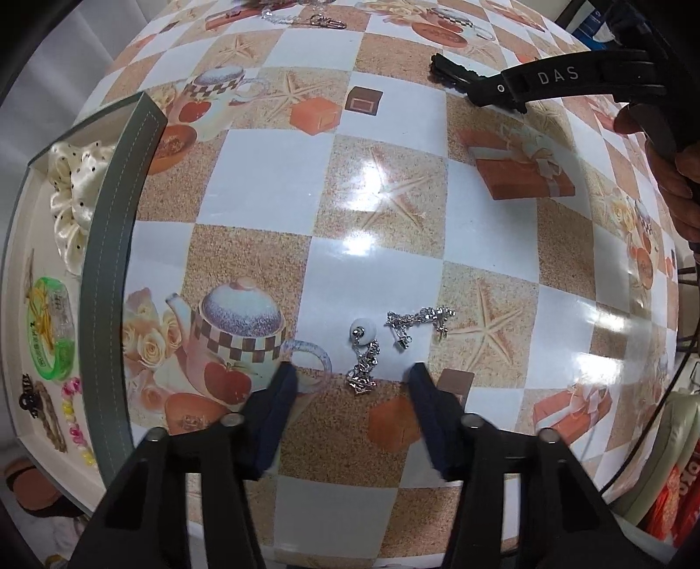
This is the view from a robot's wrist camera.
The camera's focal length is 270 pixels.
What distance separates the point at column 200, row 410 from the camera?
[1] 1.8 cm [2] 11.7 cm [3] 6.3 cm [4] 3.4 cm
[2] 11.7 cm
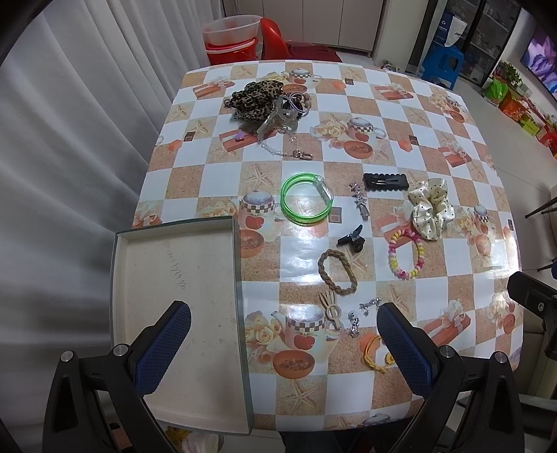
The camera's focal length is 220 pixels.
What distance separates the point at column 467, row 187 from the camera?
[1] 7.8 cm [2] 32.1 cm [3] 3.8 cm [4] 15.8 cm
[2] 32.1 cm
